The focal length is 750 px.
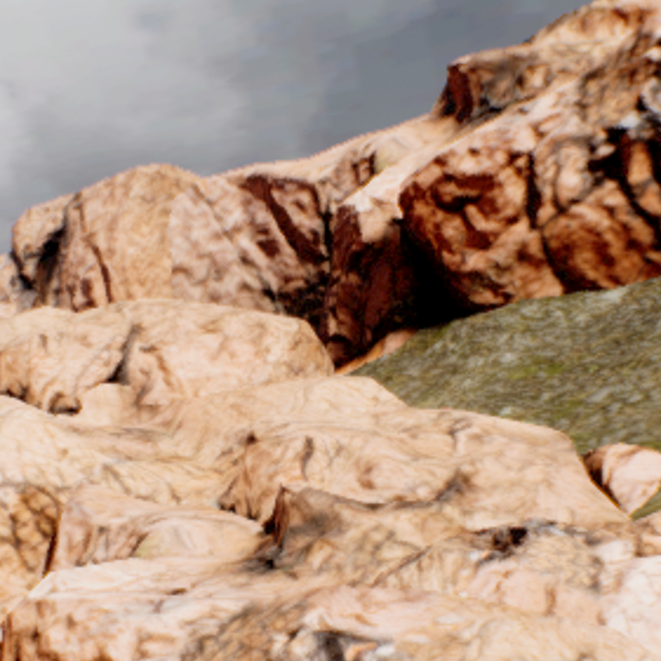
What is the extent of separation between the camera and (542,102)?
53.0 metres

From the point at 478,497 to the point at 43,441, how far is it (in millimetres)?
17929

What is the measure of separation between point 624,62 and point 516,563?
1618 inches

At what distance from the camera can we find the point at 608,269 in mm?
47668

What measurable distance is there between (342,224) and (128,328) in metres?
23.7

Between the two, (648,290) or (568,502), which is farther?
(648,290)

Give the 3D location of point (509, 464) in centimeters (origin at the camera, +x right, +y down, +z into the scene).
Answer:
(635, 499, 2718)

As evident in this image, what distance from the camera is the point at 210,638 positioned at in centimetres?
1434

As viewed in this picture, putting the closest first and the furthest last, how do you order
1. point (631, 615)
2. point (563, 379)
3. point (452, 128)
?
point (631, 615), point (563, 379), point (452, 128)

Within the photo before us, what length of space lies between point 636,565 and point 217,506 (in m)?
16.9

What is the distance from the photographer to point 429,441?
2943 centimetres

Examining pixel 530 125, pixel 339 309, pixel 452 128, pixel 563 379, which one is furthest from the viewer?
pixel 452 128

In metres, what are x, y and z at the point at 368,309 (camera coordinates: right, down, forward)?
(2.75, -1.23, 60.42)

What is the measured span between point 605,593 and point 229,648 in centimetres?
857

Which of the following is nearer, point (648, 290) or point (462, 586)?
point (462, 586)

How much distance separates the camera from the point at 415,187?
2140 inches

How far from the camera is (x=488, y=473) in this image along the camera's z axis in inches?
1046

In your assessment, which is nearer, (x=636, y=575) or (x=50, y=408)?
(x=636, y=575)

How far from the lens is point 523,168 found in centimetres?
5063

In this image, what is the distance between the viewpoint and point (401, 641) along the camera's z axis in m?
12.5

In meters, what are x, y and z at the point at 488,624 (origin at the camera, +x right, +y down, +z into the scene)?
(2.83, 5.37, 13.21)

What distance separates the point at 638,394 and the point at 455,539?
15708mm

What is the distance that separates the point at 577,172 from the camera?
1897 inches
